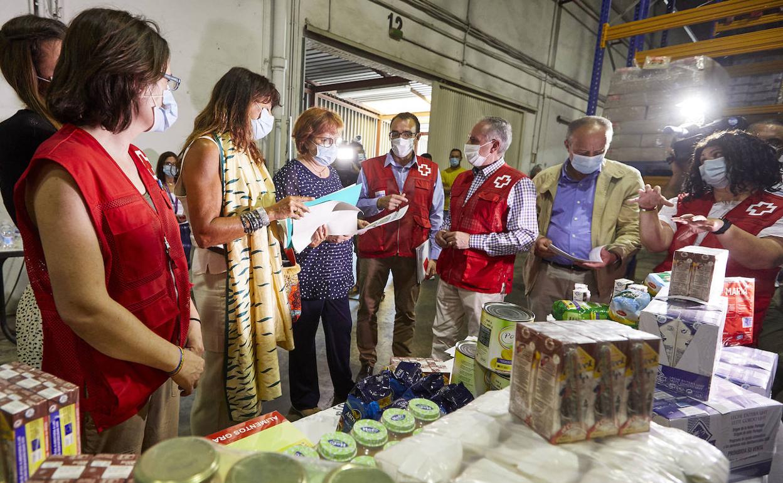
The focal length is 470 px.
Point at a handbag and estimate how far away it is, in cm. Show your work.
Pixel: (292, 283)
Edges: (289, 248), (296, 320)
Apparent size = √((296 − 289)² + (320 − 248)²) = 72 px
Actual size ≈ 29.6 cm
Distance from the camera = focal length × actual size / apparent size = 470 × 29.6 / 72 = 193.2 cm
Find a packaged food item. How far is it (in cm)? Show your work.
Pixel: (686, 343)
Edges: (681, 300), (692, 397)
Apparent size = √((692 − 681)² + (397 − 300)²) = 98 px
Actual size ≈ 24.6 cm
Distance from the camera = focal length × actual size / apparent size = 470 × 24.6 / 98 = 118.0 cm
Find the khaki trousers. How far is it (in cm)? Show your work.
Pixel: (372, 300)
Edges: (373, 365), (391, 256)
Apparent size = √((391 − 373)² + (365 − 256)²) = 110 px
Actual size ≈ 65.8 cm
Distance from the camera = focal length × actual size / apparent size = 470 × 65.8 / 110 = 281.1 cm
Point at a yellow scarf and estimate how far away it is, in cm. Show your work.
Pixel: (253, 290)
Edges: (227, 133), (258, 410)
Apparent size = √((258 − 227)² + (410 − 133)²) = 279 px
Actual size ≈ 100.5 cm
Distance from the camera = focal length × actual size / apparent size = 470 × 100.5 / 279 = 169.3 cm
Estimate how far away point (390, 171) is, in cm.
274.6
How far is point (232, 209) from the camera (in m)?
1.581
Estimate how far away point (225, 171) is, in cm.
155.7
